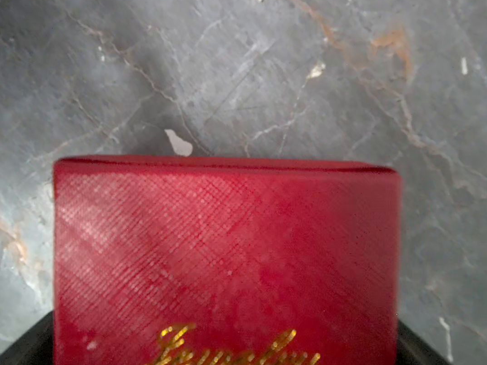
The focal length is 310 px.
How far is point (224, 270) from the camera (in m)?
0.071
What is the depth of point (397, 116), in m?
0.108
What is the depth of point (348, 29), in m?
0.108
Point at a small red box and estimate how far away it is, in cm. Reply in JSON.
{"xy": [226, 266], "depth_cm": 7.1}
